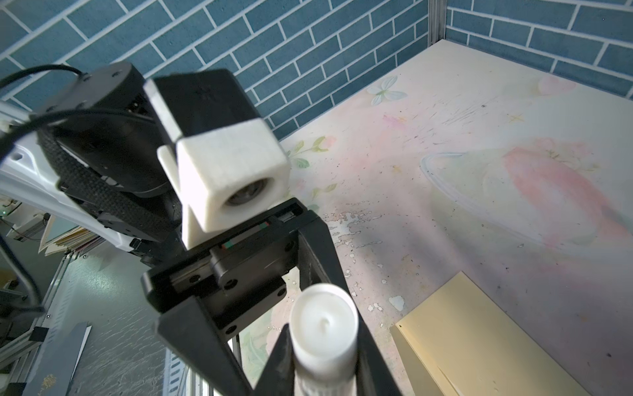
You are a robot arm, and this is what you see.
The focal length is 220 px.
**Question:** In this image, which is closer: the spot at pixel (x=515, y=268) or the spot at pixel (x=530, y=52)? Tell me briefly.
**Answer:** The spot at pixel (x=515, y=268) sits closer.

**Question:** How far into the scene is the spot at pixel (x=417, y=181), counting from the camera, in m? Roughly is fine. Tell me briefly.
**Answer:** It's roughly 0.40 m from the lens.

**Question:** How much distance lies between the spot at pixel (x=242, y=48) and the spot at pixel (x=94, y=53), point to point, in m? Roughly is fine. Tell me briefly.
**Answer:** It comes to 0.28 m.

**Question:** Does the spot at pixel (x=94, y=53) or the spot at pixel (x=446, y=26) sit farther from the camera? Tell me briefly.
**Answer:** Farther: the spot at pixel (x=446, y=26)

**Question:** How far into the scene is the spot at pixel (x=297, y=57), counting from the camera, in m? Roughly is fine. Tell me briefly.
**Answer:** I'd say 0.56 m.

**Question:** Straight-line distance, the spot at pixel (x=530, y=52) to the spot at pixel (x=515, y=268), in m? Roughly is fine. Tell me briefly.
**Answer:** About 0.46 m, straight-line.

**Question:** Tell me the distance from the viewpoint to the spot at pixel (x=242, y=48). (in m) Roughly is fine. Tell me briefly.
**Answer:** The camera is 0.51 m from the spot at pixel (x=242, y=48).

